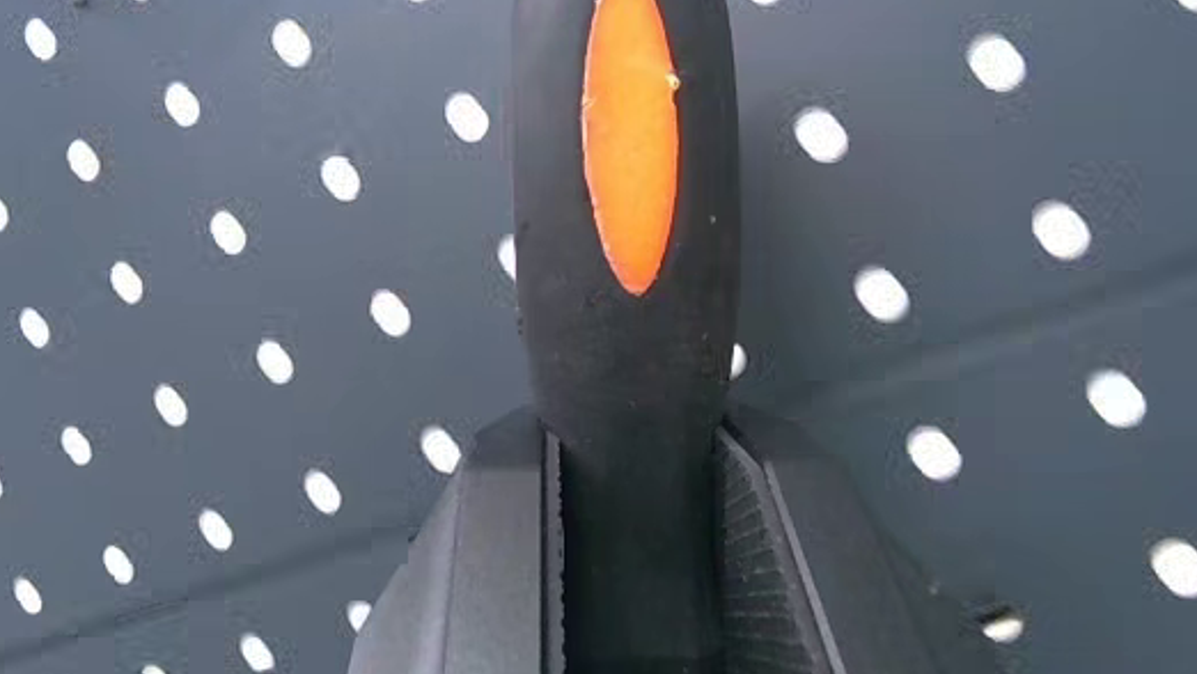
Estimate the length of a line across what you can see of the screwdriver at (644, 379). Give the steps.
Physical size ≈ 1.8 cm
Opposite edges: (534, 382), (729, 377)
Size in pixels = √((729 − 534)² + (382 − 377)²) = 195 px
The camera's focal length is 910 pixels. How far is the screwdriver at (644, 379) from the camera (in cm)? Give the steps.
Distance = focal length × physical size / size in pixels = 910 × 1.8 / 195 = 8.4 cm
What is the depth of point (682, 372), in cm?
8.2
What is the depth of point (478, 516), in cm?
7.3
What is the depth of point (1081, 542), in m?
0.123
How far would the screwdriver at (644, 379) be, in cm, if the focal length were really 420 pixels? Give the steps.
Distance = focal length × physical size / size in pixels = 420 × 1.8 / 195 = 3.9 cm
